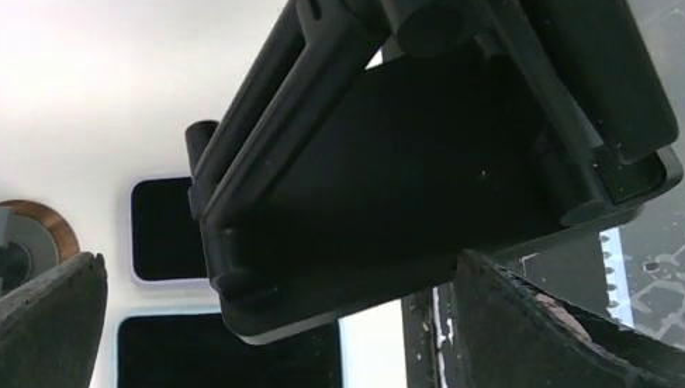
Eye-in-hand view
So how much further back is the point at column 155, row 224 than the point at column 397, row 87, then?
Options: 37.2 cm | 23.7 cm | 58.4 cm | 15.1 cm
23.7 cm
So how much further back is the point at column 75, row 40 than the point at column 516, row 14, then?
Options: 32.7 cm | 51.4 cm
32.7 cm
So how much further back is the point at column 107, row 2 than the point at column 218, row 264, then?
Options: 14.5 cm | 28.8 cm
28.8 cm
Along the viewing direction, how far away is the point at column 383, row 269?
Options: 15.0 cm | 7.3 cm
15.0 cm
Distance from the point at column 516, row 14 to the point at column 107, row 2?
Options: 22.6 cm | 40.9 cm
40.9 cm
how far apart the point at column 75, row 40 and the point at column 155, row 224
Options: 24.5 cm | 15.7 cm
15.7 cm
